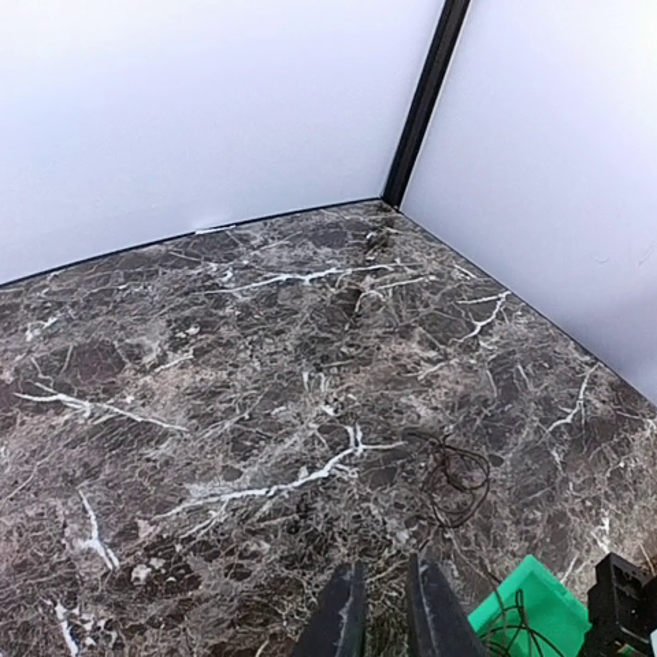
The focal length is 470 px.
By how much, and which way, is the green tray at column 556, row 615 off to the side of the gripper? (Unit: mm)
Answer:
Right by 119 millimeters
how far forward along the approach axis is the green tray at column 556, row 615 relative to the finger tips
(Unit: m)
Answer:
0.099 meters
